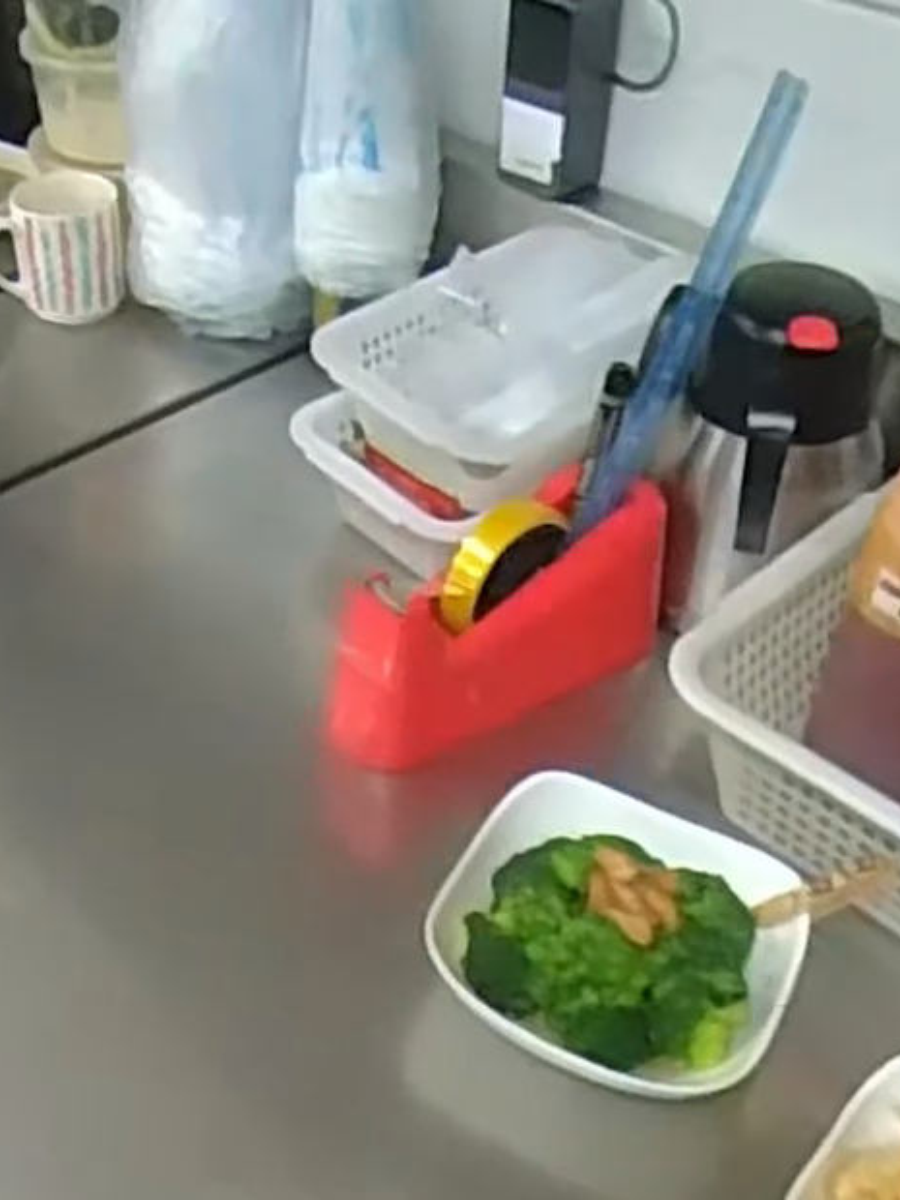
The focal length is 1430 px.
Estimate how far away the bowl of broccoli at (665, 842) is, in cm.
64.6
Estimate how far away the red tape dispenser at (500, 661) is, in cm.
78.2
